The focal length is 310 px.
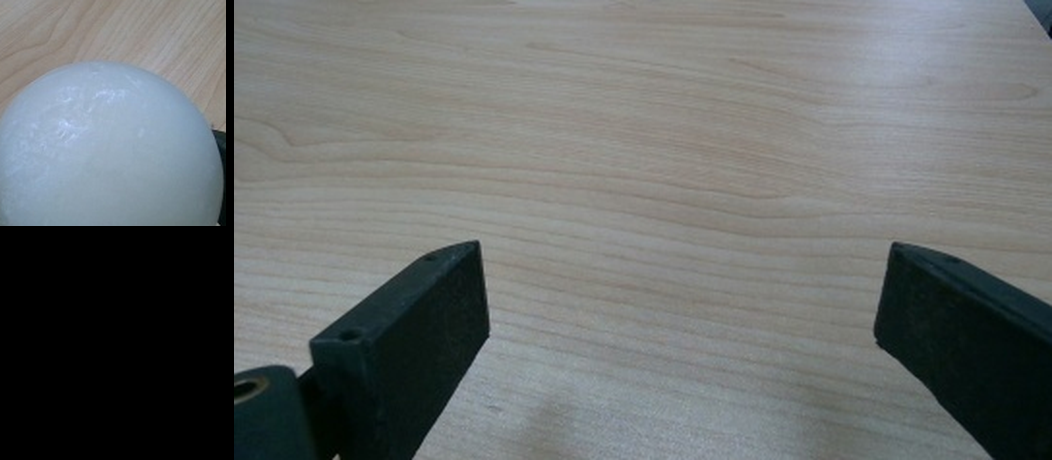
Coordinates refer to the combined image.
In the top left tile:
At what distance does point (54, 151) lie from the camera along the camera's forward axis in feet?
0.232

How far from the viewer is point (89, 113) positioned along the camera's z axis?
0.243 feet

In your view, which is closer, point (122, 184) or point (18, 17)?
point (122, 184)

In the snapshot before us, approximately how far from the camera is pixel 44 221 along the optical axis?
67 millimetres

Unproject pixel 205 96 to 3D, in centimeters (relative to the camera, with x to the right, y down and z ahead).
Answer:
(5.7, -1.0, 20.5)

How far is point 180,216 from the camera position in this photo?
0.073 metres

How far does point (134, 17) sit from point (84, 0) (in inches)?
1.55

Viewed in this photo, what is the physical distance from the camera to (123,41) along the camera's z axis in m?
0.217

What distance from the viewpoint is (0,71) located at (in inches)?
7.79

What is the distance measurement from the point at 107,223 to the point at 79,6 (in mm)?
190

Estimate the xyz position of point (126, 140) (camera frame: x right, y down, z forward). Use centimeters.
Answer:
(0.3, 0.6, 7.3)

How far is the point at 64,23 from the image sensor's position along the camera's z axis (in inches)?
8.61

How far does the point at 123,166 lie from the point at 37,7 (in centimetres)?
18.5

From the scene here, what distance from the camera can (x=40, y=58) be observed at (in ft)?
0.671

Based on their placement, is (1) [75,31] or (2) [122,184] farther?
(1) [75,31]

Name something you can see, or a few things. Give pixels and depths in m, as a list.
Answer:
- white ball (103, 180): 0.070 m

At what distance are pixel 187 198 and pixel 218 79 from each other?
0.495ft

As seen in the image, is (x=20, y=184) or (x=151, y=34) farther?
(x=151, y=34)
